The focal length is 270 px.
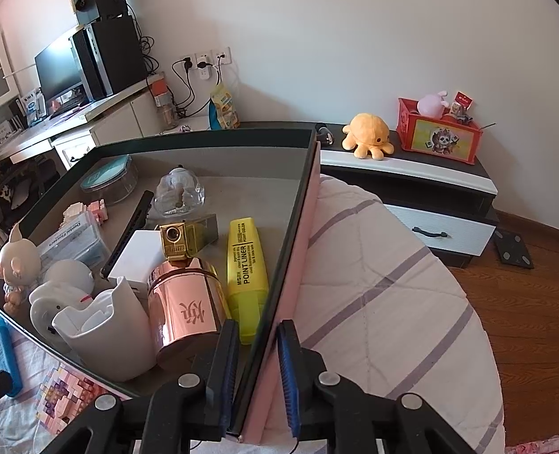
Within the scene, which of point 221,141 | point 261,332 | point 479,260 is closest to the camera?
point 261,332

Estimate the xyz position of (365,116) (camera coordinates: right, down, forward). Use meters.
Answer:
(0.313, -0.403, 0.902)

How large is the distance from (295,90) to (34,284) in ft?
3.962

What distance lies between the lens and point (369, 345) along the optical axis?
0.145m

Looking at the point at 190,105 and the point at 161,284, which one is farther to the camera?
the point at 190,105

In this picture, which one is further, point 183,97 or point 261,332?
point 183,97

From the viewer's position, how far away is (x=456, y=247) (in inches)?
38.84

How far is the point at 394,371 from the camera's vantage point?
13.1cm

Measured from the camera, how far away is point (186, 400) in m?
0.061

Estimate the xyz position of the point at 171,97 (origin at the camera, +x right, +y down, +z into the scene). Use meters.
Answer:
(-0.514, -0.662, 1.182)

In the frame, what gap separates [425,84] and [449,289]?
114.7 cm

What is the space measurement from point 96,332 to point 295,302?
0.383 ft

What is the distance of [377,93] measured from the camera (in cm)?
104.3

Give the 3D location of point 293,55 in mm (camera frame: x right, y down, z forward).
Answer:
(73, -741, 1014)

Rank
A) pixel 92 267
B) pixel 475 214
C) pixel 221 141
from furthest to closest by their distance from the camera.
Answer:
pixel 475 214 > pixel 221 141 > pixel 92 267

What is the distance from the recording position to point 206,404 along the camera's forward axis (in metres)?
0.062

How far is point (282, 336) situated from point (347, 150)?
3.167ft

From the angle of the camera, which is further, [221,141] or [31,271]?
[221,141]

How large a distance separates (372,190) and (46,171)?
72.91 inches

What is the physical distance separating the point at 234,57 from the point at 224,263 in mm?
1187

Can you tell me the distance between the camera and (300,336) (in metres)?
0.155

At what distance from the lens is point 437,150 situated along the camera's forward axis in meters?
0.932

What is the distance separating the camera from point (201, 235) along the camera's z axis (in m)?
0.202
